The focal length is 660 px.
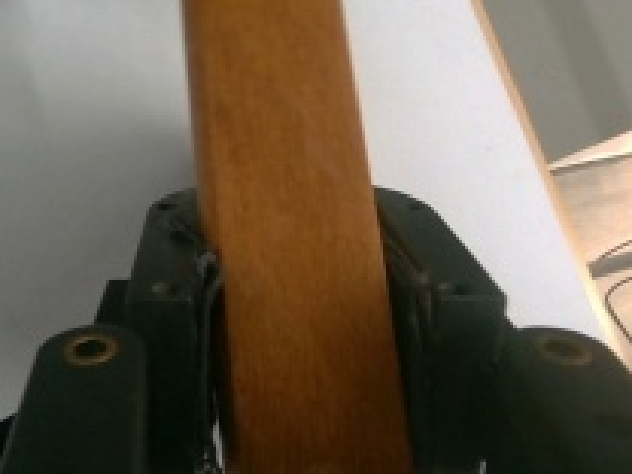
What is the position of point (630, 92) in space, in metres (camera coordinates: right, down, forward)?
(0.718, -0.336, 1.612)

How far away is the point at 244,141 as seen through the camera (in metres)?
0.09

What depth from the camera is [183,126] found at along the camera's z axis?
0.833 feet

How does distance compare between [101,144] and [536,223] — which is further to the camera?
[536,223]

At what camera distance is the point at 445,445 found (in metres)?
0.08

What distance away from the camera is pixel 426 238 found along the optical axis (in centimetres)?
9.1

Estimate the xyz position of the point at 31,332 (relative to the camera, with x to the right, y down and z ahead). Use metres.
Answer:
(-0.084, 0.029, 0.189)

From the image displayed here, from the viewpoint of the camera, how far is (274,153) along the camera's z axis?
0.09m

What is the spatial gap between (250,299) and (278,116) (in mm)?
26

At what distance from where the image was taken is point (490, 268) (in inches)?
14.80

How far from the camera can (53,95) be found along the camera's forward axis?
8.51 inches

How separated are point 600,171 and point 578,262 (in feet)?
6.38

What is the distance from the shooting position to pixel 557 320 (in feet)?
1.34

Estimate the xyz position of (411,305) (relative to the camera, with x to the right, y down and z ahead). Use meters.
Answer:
(0.011, 0.008, 0.082)

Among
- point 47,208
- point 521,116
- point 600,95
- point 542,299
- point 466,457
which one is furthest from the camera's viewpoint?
point 600,95

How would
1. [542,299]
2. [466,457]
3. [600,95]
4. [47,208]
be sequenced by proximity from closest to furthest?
[466,457], [47,208], [542,299], [600,95]

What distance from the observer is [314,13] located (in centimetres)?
9.4

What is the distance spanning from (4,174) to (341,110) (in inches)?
5.71

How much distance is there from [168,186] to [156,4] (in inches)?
3.22

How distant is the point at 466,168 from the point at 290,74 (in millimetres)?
314

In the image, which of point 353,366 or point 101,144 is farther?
point 101,144

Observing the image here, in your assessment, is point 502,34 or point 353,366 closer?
point 353,366
